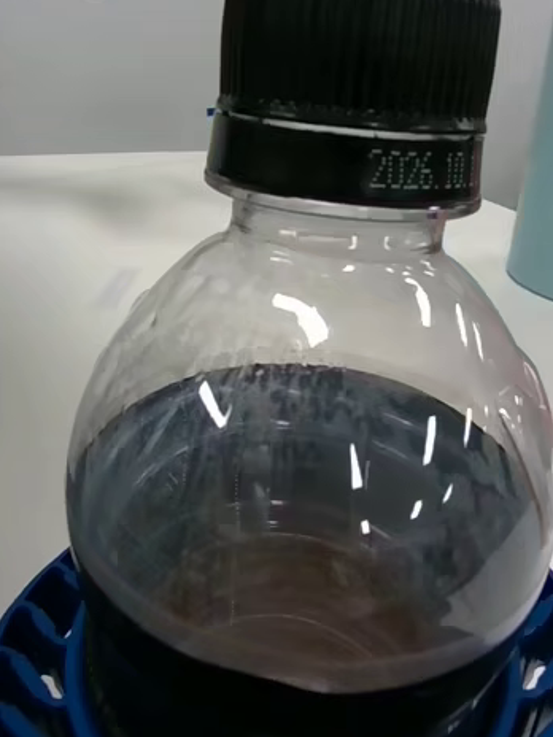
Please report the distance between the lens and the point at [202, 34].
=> about 136.7 centimetres
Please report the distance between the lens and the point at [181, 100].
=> about 142.2 centimetres
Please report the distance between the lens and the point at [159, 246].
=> about 54.7 centimetres
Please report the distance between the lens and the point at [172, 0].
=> about 131.1 centimetres
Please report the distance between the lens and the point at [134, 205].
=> about 66.1 centimetres
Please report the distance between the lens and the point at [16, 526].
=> about 24.5 centimetres
